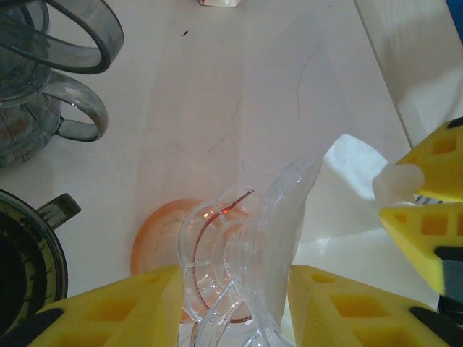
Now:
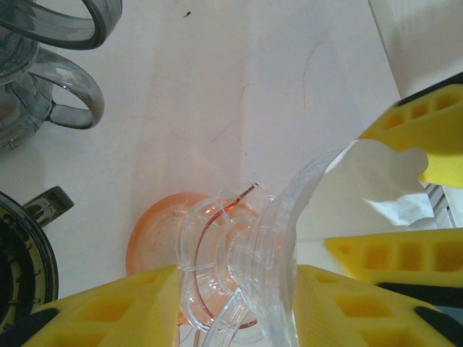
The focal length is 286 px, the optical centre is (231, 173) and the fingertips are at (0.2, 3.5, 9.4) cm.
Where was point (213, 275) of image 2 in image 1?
[210, 272]
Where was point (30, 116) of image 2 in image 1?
[41, 131]
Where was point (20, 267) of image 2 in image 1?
[33, 266]
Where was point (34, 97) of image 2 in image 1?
[45, 114]
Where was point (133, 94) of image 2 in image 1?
[135, 108]
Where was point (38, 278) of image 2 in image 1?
[50, 276]
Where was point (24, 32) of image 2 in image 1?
[39, 60]
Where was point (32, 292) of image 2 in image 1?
[44, 288]
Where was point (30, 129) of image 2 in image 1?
[40, 143]
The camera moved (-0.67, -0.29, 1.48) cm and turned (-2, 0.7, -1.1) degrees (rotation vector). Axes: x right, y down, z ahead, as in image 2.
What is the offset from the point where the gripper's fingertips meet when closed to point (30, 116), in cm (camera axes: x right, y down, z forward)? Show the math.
Match in image 1: (41, 131)
Lens distortion: small
With the camera's turn undone = (41, 131) rotated by (2, -0.7, 1.1) degrees = (36, 117)
Parallax in x = 36 - 30 = 6 px, too small to triangulate
Depth ≈ 17.3 cm
Right of the camera ≈ -12.4 cm
Down from the camera ≈ -3.5 cm
Offset = (right, down, depth) - fingertips = (-12.4, -3.5, 17.3) - (0.2, 3.5, 9.4) = (-12.6, -7.0, 7.9) cm
Is that point where the fingertips would close? no
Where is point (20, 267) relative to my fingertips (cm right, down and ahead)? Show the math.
Match in image 1: (33, 266)
Lens distortion: small
With the camera's turn undone = (33, 266) rotated by (2, -0.7, 1.1) degrees = (28, 252)
Parallax in y = 252 - 267 = -15 px
Pixels from centre = 252 - 173 = 79 px
Depth = (focal length * move down - pixels from centre * move ahead) / parallax = (286 * (-0.29) - 79 * 1.48) / (-15) = (-82.94 - 116.92) / (-15) = -199.86 / (-15) = 13.3 cm
Right of the camera ≈ -10.0 cm
Down from the camera ≈ 4.5 cm
Offset = (right, down, depth) - fingertips = (-10.0, 4.5, 13.3) - (0.2, 3.5, 9.4) = (-10.2, 1.0, 3.9) cm
Is that point where the fingertips would close? no
